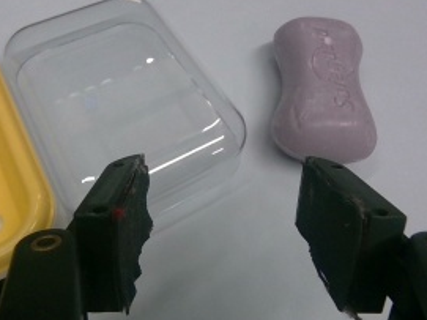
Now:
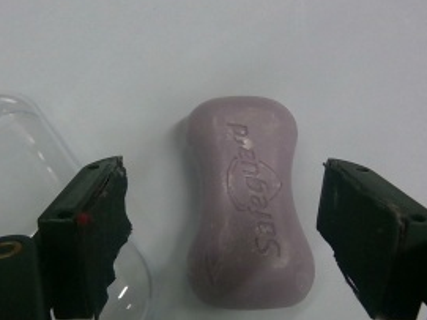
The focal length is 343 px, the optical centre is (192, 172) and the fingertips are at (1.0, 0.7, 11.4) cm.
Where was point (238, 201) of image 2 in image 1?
[321, 74]
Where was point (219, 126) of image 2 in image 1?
[306, 28]
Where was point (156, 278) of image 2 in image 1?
[249, 133]
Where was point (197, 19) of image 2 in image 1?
out of view
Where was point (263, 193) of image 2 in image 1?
[340, 71]
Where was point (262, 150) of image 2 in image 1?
[339, 46]
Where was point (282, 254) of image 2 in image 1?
[355, 111]
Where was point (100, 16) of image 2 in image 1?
out of view
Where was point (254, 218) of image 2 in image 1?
[333, 85]
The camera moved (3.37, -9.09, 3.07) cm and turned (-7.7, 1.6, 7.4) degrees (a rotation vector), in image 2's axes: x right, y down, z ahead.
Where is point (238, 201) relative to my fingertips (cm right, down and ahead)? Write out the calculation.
Match in image 1: (321, 74)
Lens distortion: small
With the camera's turn undone = (321, 74) rotated by (7.7, -1.6, -7.4) degrees = (299, 7)
Parallax in y = 7 - 201 = -194 px
Pixels from centre = 7 - 172 = -165 px
Depth = (focal length * move down - pixels from centre * move ahead) / parallax = (343 * (-9.09) - (-165) * 3.07) / (-194) = (-3117.87 - (-506.55)) / (-194) = -2611.32 / (-194) = 13.5 cm
Right of the camera = (x - centre x) * depth / focal length = (238 - 192) * 13.5 / 343 = 1.8 cm
Down from the camera = (y - centre y) * depth / focal length = (201 - 172) * 13.5 / 343 = 1.1 cm
Offset = (right, down, depth) - fingertips = (1.8, 1.1, 13.5) - (1.0, 0.7, 11.4) = (0.8, 0.4, 2.1) cm
Is that point where the fingertips would close? no
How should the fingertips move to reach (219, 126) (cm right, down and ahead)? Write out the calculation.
Match in image 1: (306, 28)
Lens distortion: small
With the camera's turn undone = (306, 28) rotated by (7.7, -1.6, -7.4) degrees = (280, -42)
Parallax in y = -42 - 126 = -168 px
Pixels from centre = -42 - 172 = -214 px
Depth = (focal length * move down - pixels from centre * move ahead) / parallax = (343 * (-9.09) - (-214) * 3.07) / (-168) = (-3117.87 - (-656.98)) / (-168) = -2460.89 / (-168) = 14.6 cm
Right of the camera = (x - centre x) * depth / focal length = (219 - 192) * 14.6 / 343 = 1.1 cm
Down from the camera = (y - centre y) * depth / focal length = (126 - 172) * 14.6 / 343 = -2.0 cm
Offset = (right, down, depth) - fingertips = (1.1, -2.0, 14.6) - (1.0, 0.7, 11.4) = (0.1, -2.7, 3.2) cm
Is that point where the fingertips would close? no
